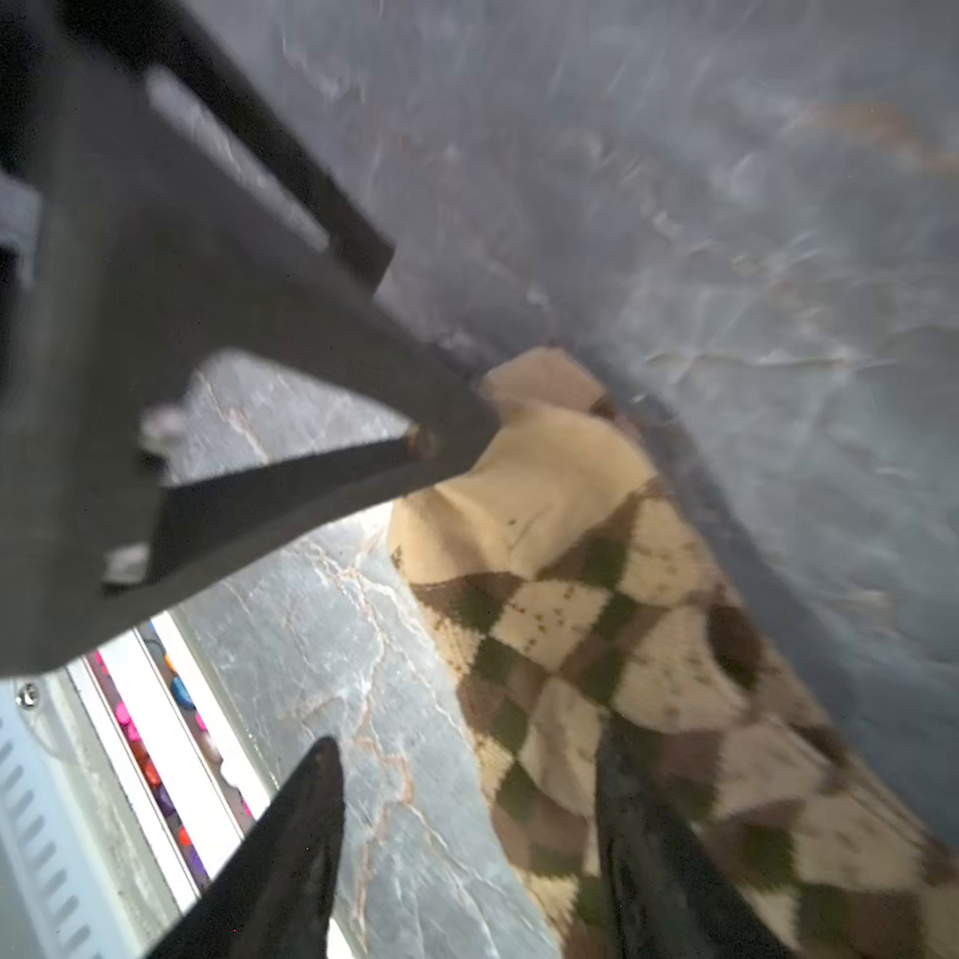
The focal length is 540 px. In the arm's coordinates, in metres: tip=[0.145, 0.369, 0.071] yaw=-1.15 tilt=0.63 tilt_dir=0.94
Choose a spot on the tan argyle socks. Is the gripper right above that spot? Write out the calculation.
Tan argyle socks: at (606, 633)
Going straight down, the gripper lands at: (525, 697)
Gap right in the image ≈ 0.019 m
Gap up in the image ≈ 0.017 m
Image right, in the arm's axes = (cos(yaw), sin(yaw)) = (cos(-1.15), sin(-1.15)) = (0.408, -0.913)
Image up, in the arm's axes = (-sin(yaw), cos(yaw)) = (0.913, 0.408)
Move = gap right * image right + gap up * image up = 0.019 * (0.408, -0.913) + 0.017 * (0.913, 0.408) = (0.023, -0.010) m
Target = tip + move = (0.145, 0.369) + (0.023, -0.010) = (0.168, 0.359) m
Distance to move = sqrt(0.023^2 + (-0.010)^2) = 0.025 m
Lined up (within 0.02 m)? 0.025 >= 0.02, so no
